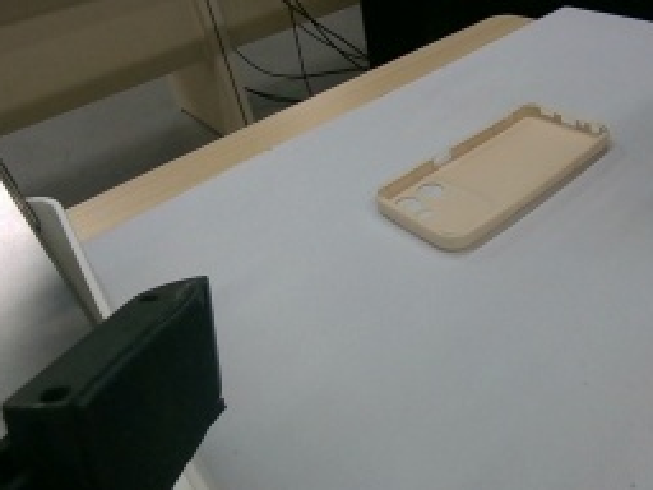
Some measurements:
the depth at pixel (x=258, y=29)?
Around 174.0 centimeters.
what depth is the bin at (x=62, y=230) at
25.9 centimeters from the camera.
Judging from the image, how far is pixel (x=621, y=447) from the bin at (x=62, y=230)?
Close to 25.5 centimeters.
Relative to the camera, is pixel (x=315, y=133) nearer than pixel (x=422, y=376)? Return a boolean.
false
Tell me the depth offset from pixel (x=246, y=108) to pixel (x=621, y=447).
-163.2 centimeters.
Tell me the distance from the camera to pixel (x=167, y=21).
Somewhere near 162.0 centimeters.
